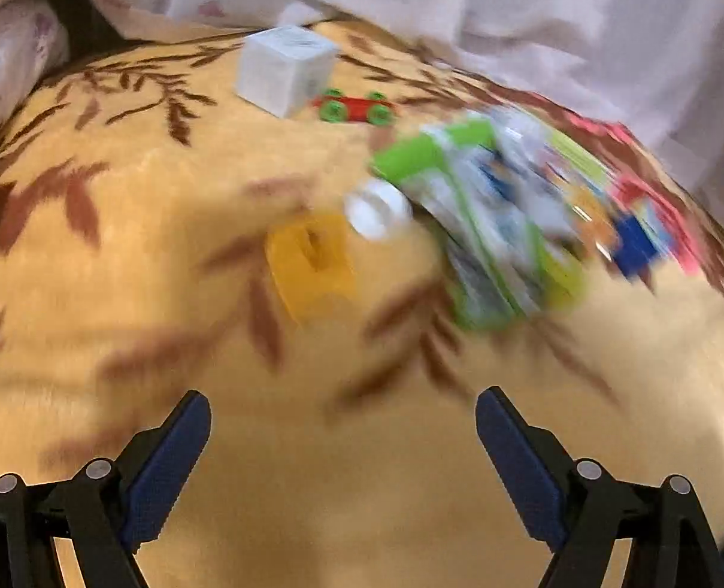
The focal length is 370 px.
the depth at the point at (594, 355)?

That's 8.2 inches.

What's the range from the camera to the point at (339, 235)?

The depth is 8.1 inches.

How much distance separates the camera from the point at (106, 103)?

It's roughly 9.3 inches from the lens.

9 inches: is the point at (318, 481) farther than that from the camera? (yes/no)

No.

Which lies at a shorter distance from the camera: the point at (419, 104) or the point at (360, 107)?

The closer one is the point at (360, 107).

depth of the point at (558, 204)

Estimated at 7.7 inches.

